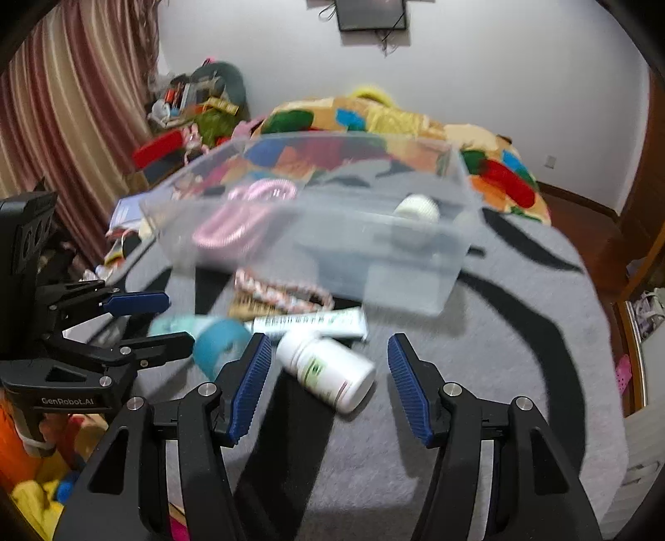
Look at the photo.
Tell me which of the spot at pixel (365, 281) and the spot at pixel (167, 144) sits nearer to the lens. spot at pixel (365, 281)
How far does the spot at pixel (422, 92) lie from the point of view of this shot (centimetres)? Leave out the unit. 118.5
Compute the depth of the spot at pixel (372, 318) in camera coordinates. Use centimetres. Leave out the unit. 16.4
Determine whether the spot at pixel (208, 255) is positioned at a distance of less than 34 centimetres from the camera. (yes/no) Yes.
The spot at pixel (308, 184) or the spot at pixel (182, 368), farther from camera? spot at pixel (308, 184)
